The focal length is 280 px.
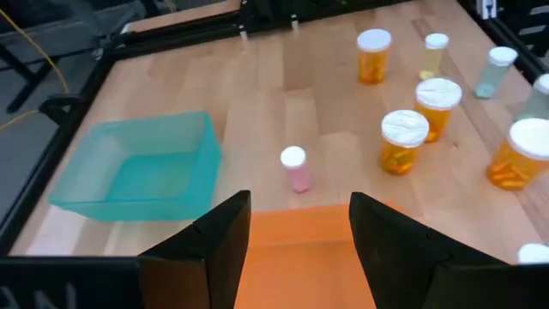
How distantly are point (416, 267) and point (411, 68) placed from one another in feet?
1.457

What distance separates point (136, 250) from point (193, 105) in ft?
0.835

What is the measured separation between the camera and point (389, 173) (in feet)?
1.090

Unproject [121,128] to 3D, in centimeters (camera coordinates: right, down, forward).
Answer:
(-21.9, -4.1, 38.9)

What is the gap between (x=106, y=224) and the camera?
1.218ft

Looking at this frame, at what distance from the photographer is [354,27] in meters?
0.532

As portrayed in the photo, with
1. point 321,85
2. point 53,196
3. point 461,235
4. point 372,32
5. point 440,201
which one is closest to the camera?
point 461,235

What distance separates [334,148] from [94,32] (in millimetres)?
3565

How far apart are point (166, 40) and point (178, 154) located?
0.342m

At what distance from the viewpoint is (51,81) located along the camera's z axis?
8.610ft

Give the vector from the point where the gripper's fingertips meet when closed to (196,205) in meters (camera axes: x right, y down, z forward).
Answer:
(-0.103, 0.036, 0.210)

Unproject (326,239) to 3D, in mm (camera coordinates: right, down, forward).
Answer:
(54, 89, 300)

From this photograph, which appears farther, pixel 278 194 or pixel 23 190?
pixel 23 190

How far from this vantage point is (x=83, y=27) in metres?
3.307

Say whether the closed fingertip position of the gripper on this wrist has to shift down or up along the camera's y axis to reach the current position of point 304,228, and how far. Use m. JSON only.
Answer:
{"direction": "down", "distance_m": 0.054}

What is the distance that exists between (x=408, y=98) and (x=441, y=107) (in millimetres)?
109

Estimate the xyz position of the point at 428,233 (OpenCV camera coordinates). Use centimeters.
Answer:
(3.9, 1.9, 7.0)

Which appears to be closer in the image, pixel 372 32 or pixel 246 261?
pixel 246 261

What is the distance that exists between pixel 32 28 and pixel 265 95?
4.380 m

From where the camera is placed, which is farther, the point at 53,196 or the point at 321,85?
the point at 321,85

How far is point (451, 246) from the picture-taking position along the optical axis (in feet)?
0.208

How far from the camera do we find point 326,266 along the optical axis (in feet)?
0.934

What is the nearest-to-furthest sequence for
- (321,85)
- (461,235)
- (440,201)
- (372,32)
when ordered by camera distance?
(461,235) < (440,201) < (372,32) < (321,85)

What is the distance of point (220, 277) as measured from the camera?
0.216ft

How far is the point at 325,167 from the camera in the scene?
356 millimetres

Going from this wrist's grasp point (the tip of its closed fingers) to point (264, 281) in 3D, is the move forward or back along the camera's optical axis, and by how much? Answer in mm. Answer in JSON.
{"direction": "forward", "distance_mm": 178}

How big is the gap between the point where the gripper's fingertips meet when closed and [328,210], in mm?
157
